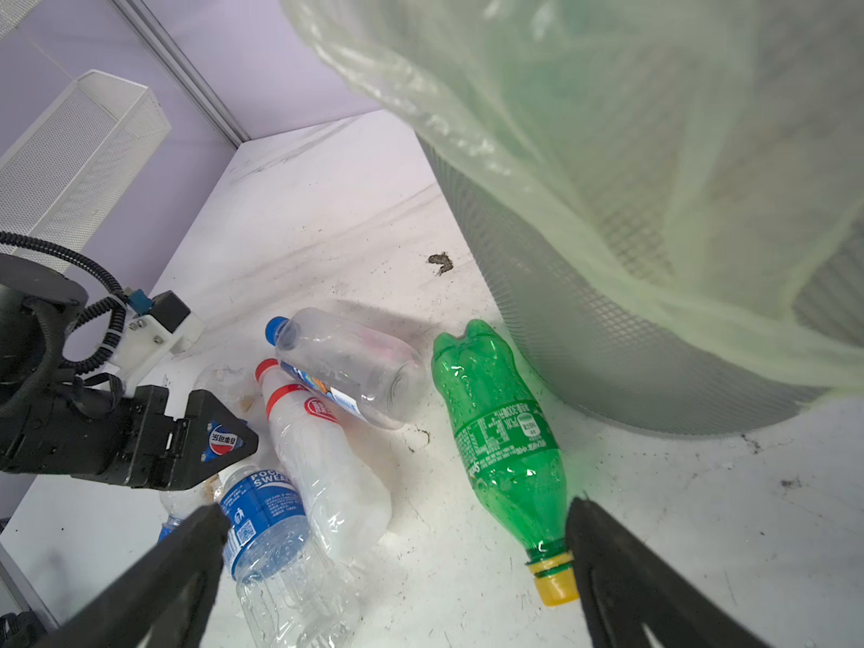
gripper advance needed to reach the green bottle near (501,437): 10.2 centimetres
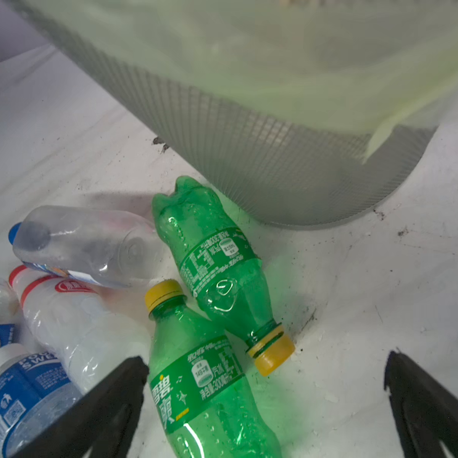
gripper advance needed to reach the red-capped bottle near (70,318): 9.4 centimetres
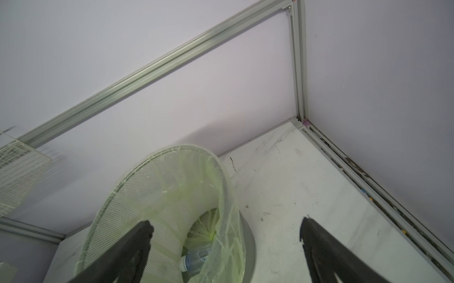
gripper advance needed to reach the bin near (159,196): 22.3 centimetres
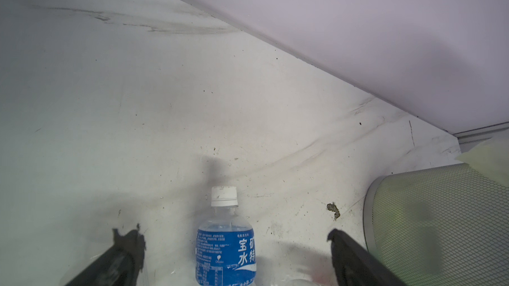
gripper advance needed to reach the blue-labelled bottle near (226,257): 4.8 centimetres
